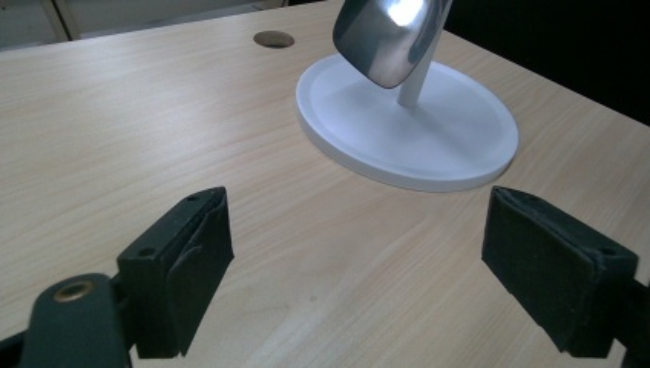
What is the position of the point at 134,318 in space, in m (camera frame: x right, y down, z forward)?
(-0.037, 0.026, 0.064)

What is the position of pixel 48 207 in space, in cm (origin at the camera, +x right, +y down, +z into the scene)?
(-17.0, 1.4, 20.3)

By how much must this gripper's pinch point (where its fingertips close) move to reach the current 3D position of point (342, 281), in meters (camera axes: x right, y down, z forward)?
(0.000, 0.049, 0.079)

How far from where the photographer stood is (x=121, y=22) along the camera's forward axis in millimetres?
1232

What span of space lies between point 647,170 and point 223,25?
474 mm

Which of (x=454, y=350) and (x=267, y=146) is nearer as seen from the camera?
(x=454, y=350)

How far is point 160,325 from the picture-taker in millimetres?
65

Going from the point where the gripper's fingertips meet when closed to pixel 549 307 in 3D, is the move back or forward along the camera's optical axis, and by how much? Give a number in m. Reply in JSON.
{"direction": "back", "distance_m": 0.042}

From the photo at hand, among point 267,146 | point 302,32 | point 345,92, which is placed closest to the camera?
point 267,146

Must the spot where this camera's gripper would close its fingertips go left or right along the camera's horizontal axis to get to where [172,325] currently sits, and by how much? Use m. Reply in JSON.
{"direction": "left", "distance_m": 0.040}

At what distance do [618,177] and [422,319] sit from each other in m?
0.25

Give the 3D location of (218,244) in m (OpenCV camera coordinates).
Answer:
(-0.028, 0.016, 0.087)

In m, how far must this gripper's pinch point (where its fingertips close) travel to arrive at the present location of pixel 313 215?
0.11

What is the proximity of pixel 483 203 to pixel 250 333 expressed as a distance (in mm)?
187

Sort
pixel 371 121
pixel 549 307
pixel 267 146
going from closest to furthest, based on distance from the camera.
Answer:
pixel 549 307, pixel 267 146, pixel 371 121

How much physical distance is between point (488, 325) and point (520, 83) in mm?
327

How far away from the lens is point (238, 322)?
16.9cm

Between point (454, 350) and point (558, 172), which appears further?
point (558, 172)

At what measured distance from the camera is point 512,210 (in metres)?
0.08

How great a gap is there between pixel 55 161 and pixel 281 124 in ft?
0.54

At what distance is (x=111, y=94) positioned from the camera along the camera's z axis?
28.8cm

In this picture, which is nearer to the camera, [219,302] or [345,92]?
[219,302]

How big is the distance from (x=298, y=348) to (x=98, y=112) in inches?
9.64

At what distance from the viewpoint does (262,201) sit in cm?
22.6

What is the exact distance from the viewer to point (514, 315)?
190mm

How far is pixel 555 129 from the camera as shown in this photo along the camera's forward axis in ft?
1.10

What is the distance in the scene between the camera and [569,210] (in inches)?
10.06
